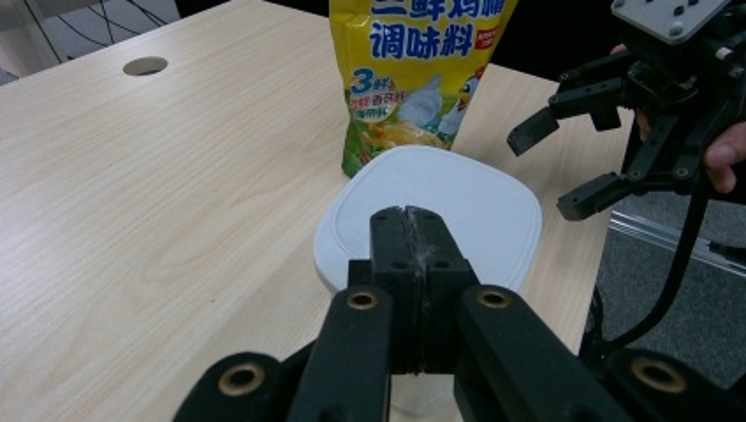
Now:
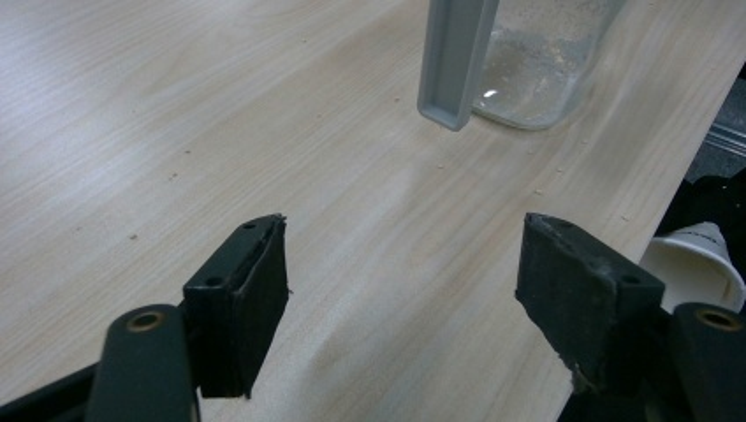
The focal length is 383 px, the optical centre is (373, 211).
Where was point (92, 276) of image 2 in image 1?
out of view
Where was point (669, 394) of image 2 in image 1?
on the gripper
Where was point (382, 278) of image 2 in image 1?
out of view
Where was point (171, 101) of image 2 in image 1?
[65, 404]
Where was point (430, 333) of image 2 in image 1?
out of view
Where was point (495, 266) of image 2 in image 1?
out of view
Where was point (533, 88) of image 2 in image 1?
hidden
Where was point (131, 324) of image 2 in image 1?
on the gripper
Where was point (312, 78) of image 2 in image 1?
[219, 353]
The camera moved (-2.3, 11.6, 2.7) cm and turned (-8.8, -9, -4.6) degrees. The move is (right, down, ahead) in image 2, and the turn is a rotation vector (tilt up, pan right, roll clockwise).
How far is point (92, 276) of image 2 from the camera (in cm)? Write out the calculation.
In image 1: out of view, so can't triangulate
Depth by eye: about 15.0 cm
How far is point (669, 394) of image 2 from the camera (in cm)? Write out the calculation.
In image 1: it moves with the camera, so can't triangulate
Depth by eye: about 6.0 cm
